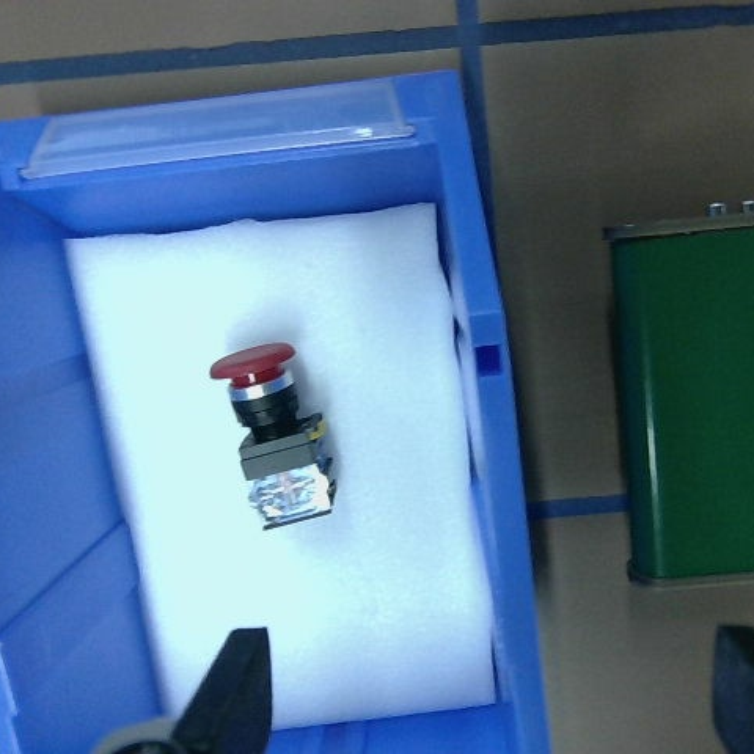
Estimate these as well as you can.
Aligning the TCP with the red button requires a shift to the left.
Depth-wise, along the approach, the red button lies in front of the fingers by 0.159 m.
